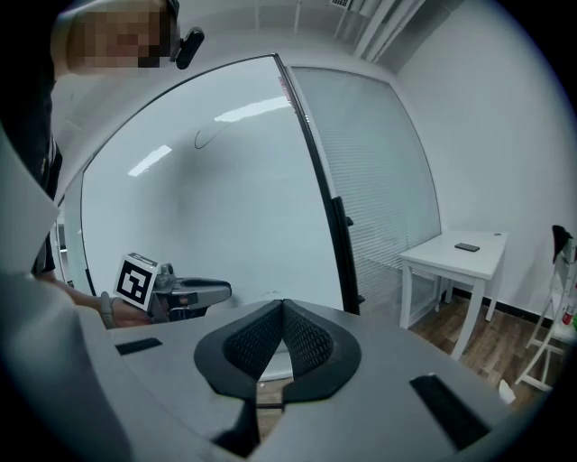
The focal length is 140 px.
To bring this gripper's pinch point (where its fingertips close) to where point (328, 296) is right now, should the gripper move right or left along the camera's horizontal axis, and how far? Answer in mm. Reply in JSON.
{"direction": "right", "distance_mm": 106}

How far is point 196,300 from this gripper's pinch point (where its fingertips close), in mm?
168

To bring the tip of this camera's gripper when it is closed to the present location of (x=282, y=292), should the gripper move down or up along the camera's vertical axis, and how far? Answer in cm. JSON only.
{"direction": "down", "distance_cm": 9.2}

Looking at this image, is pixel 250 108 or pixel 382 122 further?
pixel 382 122

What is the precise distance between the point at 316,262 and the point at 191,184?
0.355 meters

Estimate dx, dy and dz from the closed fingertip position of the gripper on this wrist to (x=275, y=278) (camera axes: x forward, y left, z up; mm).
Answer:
(193, 20, -56)

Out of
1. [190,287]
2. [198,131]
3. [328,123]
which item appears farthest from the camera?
[328,123]

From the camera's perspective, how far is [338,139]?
0.789m

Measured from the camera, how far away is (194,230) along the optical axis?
29.2cm

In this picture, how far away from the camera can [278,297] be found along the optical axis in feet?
0.990

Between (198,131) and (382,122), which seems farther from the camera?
(382,122)

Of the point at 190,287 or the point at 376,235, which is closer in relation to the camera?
the point at 190,287

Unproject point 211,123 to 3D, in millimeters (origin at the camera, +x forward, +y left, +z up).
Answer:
(279, 202, 286)

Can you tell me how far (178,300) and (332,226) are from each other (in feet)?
1.057

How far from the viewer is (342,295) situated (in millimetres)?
300

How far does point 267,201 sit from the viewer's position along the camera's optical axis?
0.959 feet

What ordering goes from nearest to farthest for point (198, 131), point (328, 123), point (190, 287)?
point (190, 287), point (198, 131), point (328, 123)

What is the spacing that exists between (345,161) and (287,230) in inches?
30.57

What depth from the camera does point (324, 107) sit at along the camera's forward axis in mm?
777

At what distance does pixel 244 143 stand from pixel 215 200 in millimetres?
153

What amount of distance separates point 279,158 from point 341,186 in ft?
2.105

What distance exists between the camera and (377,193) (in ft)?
2.677

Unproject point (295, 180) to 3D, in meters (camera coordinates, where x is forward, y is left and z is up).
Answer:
(0.291, -0.017, 0.112)

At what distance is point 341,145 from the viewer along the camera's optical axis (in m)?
0.792

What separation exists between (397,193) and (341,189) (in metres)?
0.467

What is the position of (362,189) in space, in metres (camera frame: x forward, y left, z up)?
(0.811, -0.497, 0.268)

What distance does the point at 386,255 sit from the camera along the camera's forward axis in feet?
2.745
